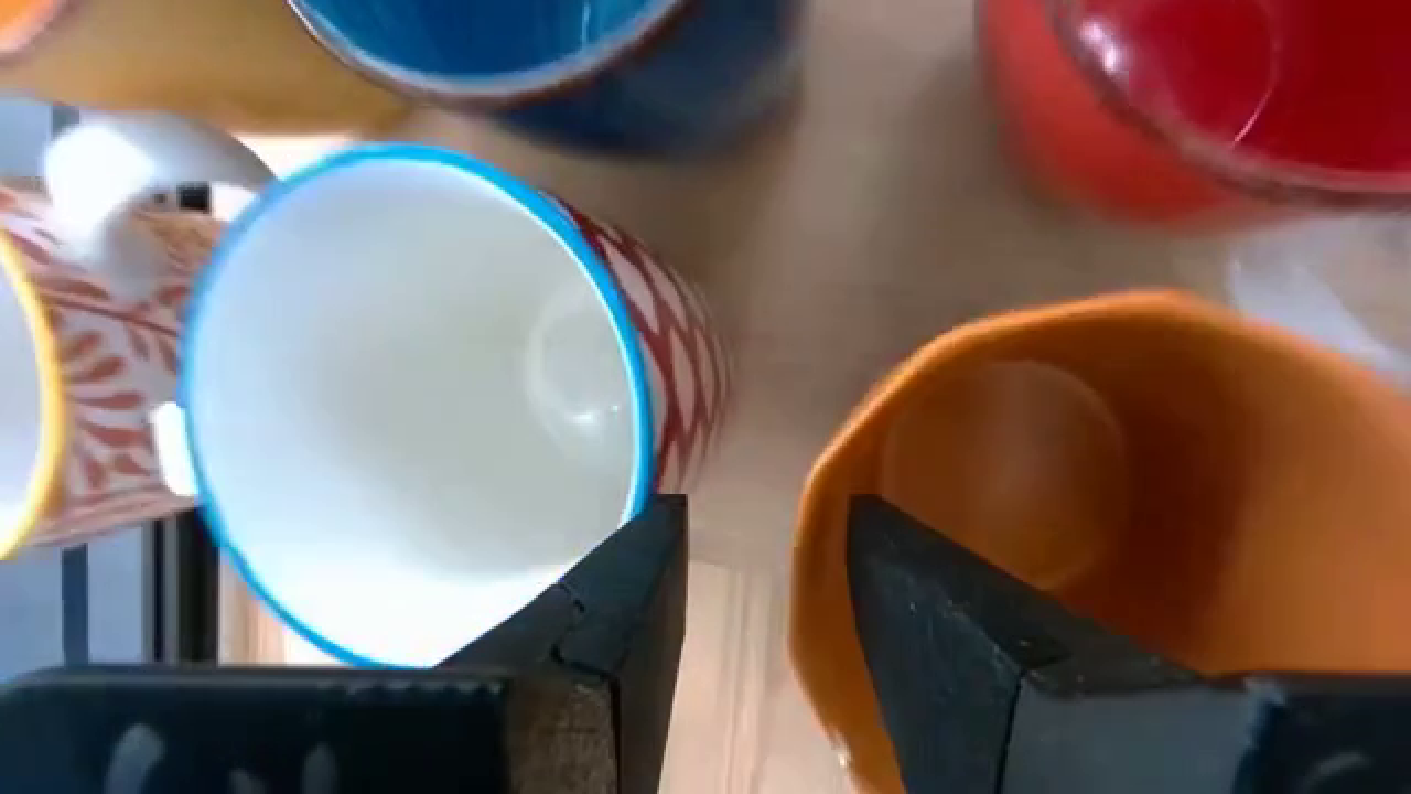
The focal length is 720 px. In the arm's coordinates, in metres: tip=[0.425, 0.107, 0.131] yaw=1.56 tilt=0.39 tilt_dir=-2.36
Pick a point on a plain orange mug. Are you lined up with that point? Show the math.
Plain orange mug: pixel (1103, 508)
Spot straight below the gripper: (842, 448)
Error right in the picture: about 0.065 m
Error up in the picture: about -0.012 m
Picture right, in the arm's axes = (cos(yaw), sin(yaw)) = (cos(1.56), sin(1.56)) = (0.011, 1.000)
Picture up, in the arm's axes = (-sin(yaw), cos(yaw)) = (-1.000, 0.011)
Move = error right * picture right + error up * picture up = 0.065 * (0.011, 1.000) + (-0.012) * (-1.000, 0.011) = (0.013, 0.065) m
Target = tip + move = (0.425, 0.107) + (0.013, 0.065) = (0.438, 0.172) m
Distance to move = sqrt(0.013^2 + 0.065^2) = 0.066 m
Lined up (within 0.02 m)? 0.066 >= 0.02, so no
